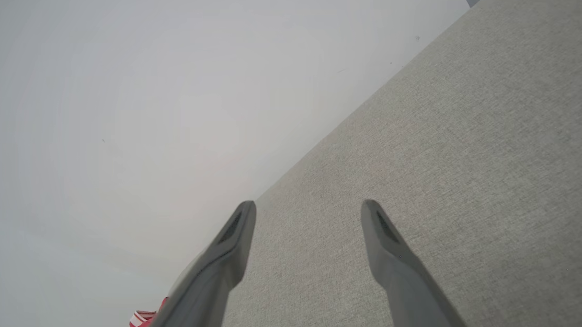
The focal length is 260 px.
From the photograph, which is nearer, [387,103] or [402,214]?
[402,214]

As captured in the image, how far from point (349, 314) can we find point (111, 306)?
3.576 feet

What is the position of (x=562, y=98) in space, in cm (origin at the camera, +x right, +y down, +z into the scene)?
(19.6, -4.7, 17.2)

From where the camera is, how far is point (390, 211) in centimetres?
23.4

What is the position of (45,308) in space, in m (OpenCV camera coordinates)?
(-0.797, 0.471, 0.834)

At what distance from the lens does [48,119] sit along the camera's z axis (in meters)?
0.628

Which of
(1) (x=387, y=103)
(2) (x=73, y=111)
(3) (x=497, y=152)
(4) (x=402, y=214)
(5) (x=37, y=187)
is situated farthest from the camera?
(5) (x=37, y=187)

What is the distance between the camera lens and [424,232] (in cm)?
19.9

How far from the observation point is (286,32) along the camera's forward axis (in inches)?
20.01

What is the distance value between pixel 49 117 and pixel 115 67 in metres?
0.239

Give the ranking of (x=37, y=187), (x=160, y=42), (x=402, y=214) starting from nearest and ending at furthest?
(x=402, y=214)
(x=160, y=42)
(x=37, y=187)

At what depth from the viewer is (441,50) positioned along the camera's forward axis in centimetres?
33.1

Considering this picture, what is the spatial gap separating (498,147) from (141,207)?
2.795ft

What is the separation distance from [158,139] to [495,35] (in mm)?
672

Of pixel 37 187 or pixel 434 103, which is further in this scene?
pixel 37 187

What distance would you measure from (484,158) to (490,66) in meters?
0.114

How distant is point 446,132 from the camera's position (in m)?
0.236

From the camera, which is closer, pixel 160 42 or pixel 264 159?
pixel 160 42

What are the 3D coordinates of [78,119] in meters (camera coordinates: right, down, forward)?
(-0.505, -0.105, 0.625)

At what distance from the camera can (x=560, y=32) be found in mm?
203

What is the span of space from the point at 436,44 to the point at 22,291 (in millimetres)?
1300

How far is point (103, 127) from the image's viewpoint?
634 mm

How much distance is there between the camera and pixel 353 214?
0.270 metres
